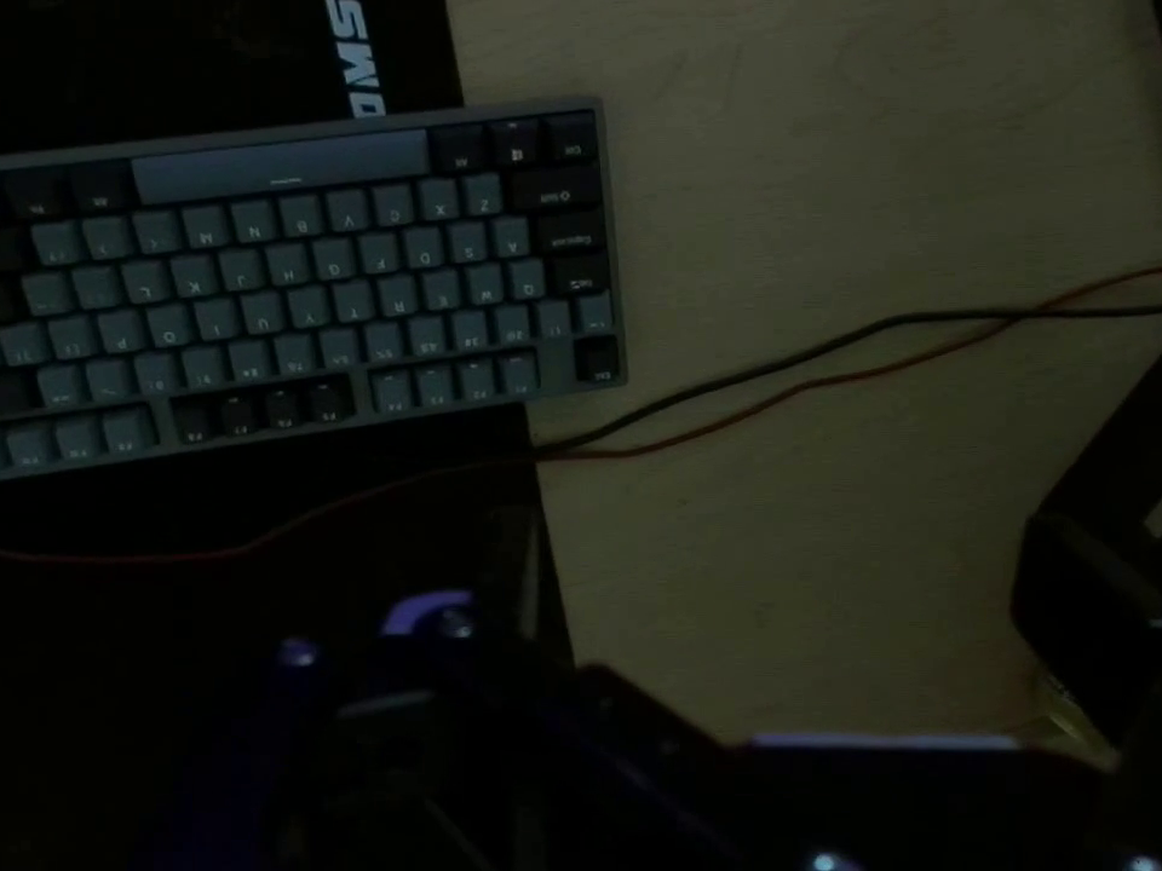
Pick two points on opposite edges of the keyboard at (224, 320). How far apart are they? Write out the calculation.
Real size: about 13.0 cm
Edges: (206, 137), (236, 443)
Size in the image = sqrt((236 - 206)^2 + (443 - 137)^2) = 307 px
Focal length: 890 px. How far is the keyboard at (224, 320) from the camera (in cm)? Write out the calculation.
Distance from the camera = focal length * real size / size in the image = 890 * 13.0 / 307 = 37.7 cm
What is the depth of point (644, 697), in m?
0.09
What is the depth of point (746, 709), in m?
0.57
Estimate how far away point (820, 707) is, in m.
0.58
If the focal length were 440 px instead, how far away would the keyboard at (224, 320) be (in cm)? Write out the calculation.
Distance from the camera = focal length * real size / size in the image = 440 * 13.0 / 307 = 18.6 cm
